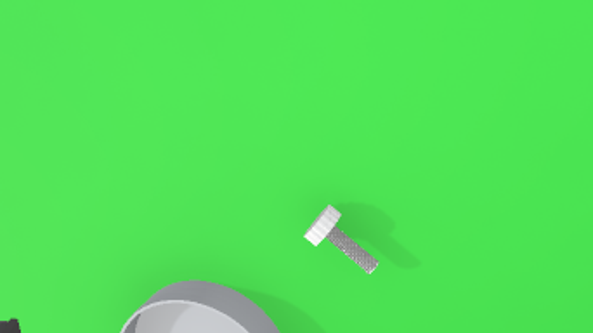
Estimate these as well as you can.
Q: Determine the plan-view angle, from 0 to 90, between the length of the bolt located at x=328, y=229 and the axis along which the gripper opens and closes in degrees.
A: 36°
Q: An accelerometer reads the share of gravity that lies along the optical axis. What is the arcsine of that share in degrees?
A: 62°
